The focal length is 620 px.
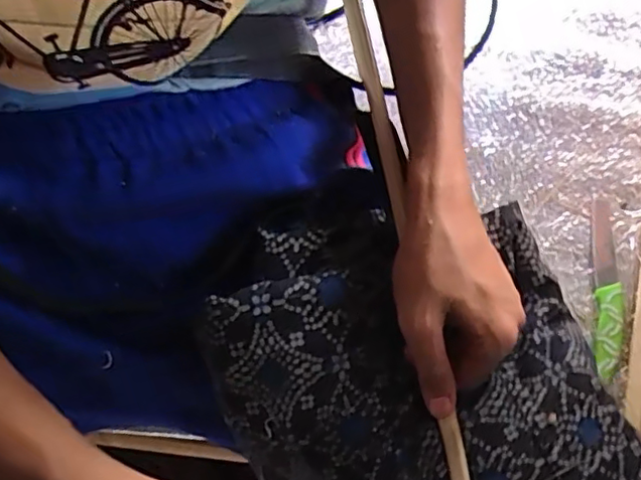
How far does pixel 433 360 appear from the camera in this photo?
333 mm

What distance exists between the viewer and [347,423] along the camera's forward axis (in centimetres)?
34.9

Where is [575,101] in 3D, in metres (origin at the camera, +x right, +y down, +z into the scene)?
(0.243, -0.131, 0.571)

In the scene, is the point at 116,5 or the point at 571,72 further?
the point at 571,72

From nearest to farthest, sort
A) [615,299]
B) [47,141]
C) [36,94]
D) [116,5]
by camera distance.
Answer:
1. [116,5]
2. [36,94]
3. [47,141]
4. [615,299]

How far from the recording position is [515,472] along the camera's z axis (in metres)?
0.336

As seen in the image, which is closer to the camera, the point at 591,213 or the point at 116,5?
the point at 116,5

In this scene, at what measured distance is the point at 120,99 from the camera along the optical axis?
14.01 inches

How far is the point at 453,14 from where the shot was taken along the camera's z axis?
37.6 cm

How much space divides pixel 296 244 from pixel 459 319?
0.111m

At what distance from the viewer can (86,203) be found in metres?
0.365

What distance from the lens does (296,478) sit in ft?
1.210

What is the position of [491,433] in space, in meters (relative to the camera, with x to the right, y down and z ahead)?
(0.102, 0.115, 0.346)

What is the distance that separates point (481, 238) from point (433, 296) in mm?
49

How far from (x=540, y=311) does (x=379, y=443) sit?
5.24 inches

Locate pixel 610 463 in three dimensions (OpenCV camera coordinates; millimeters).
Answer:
(174, 134, 335)

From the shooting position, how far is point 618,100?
0.572 meters

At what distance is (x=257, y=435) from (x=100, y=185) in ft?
0.541

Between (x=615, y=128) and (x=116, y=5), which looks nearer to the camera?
(x=116, y=5)

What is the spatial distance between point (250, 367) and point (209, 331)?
0.031 m

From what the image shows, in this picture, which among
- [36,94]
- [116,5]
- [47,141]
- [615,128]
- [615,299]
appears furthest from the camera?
[615,128]

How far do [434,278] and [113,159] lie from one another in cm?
18.5

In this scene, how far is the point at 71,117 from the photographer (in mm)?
358
